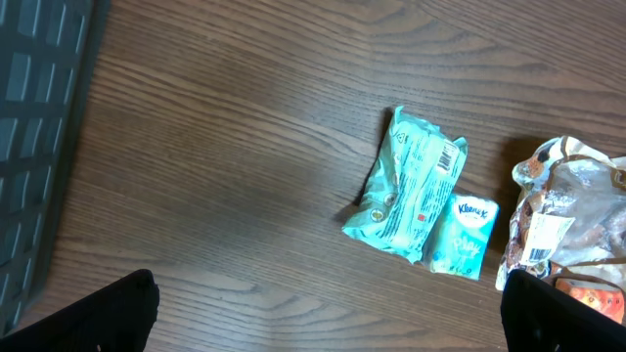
The maximum extent of the teal packet at pixel x=421, y=161 is roughly 4.7 in.
